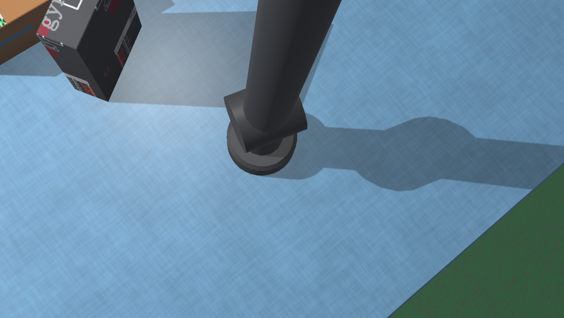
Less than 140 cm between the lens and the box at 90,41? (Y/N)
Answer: Y
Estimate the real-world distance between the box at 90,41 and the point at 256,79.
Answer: 22.7 cm
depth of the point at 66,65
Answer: 72.6 cm
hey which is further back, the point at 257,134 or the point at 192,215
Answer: the point at 192,215
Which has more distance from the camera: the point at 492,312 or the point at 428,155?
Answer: the point at 492,312
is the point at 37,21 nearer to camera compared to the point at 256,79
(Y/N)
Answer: N
